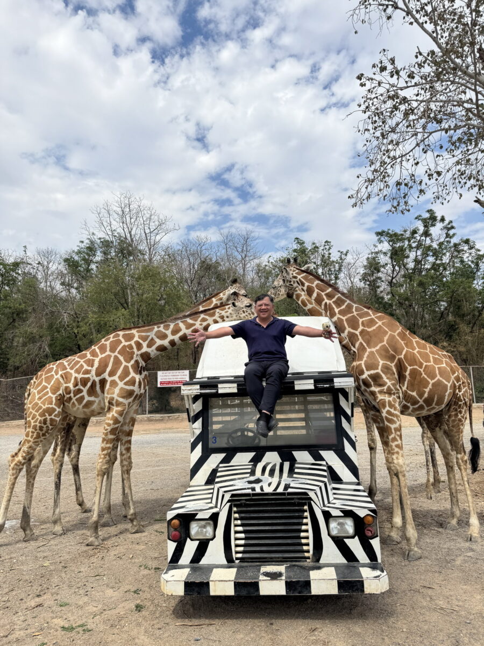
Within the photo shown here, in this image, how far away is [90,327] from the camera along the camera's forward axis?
29.2 meters

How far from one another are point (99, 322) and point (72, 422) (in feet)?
67.1

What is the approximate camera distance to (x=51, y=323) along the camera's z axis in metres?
33.2

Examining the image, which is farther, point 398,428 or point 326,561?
point 398,428

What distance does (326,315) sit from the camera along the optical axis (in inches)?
287

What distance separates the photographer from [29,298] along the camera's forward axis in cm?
3441

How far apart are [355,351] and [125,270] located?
78.2 feet

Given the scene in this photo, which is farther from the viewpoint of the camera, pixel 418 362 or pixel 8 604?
pixel 418 362

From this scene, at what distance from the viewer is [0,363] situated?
3216 cm

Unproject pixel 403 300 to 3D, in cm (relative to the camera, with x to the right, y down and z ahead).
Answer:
(1087, -150, 3080)

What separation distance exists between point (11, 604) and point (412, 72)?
11756 mm

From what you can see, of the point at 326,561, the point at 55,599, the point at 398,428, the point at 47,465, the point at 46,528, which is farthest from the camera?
the point at 47,465

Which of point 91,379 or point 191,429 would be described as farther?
point 91,379

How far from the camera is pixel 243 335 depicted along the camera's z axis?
528cm

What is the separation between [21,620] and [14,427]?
21062mm

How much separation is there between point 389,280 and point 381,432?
28.0 meters

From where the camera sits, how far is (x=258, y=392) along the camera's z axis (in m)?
4.72

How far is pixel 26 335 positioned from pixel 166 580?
31.1 m

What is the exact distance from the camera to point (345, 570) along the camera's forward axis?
3793 millimetres

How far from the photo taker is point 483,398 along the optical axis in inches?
894

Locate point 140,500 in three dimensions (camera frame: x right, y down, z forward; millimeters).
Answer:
(-1904, 3321, 8555)

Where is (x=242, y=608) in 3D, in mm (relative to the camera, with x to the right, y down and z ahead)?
(2, 2577, 4137)

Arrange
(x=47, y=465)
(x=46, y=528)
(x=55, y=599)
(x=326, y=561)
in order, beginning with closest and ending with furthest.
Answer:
(x=326, y=561)
(x=55, y=599)
(x=46, y=528)
(x=47, y=465)
